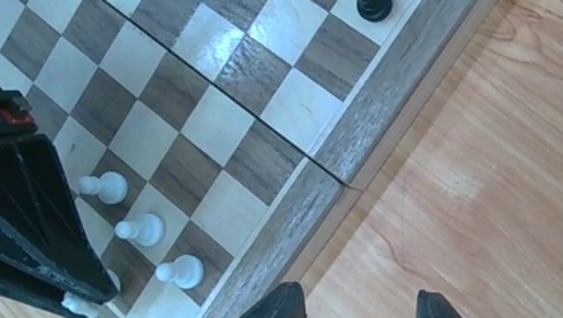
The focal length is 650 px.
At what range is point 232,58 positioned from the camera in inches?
12.69

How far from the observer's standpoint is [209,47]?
1.078ft

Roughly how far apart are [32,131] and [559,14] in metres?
0.24

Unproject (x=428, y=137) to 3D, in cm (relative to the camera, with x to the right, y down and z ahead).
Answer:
(7.0, -1.0, 30.1)

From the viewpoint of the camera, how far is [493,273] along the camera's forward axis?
0.28 meters

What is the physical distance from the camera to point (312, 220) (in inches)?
11.55

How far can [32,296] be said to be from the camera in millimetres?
294

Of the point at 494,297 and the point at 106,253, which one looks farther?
the point at 106,253

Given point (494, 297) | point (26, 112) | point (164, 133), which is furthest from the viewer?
point (164, 133)

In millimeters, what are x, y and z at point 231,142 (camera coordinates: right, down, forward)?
(-23, -7, 316)

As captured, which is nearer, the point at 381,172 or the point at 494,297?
the point at 494,297

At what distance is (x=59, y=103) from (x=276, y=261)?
0.492 ft

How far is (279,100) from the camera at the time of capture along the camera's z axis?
0.31m

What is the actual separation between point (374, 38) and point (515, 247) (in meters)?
0.11

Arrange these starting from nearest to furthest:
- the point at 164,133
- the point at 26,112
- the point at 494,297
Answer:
the point at 494,297, the point at 26,112, the point at 164,133

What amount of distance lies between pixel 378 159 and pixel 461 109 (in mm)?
45

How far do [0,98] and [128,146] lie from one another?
0.220 feet

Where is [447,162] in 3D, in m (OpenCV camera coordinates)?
(0.078, 0.001, 0.296)

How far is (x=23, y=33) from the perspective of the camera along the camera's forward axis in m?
0.38

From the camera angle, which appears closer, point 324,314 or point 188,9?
point 324,314

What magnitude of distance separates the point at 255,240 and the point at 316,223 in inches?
1.24

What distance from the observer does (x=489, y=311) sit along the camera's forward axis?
27.8 centimetres

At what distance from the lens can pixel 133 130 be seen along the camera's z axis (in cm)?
34.1
